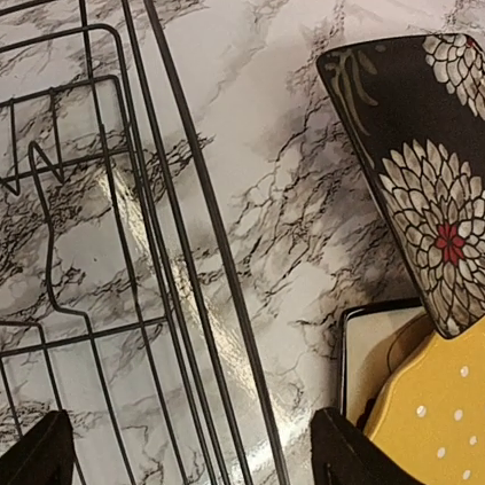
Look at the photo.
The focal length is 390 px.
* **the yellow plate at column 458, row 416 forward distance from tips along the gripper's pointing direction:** 7.5 cm
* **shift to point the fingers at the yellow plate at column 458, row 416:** right: 19.2 cm, down: 12.0 cm
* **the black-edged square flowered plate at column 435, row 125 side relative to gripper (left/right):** right
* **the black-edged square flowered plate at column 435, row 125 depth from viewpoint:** 23.3 cm
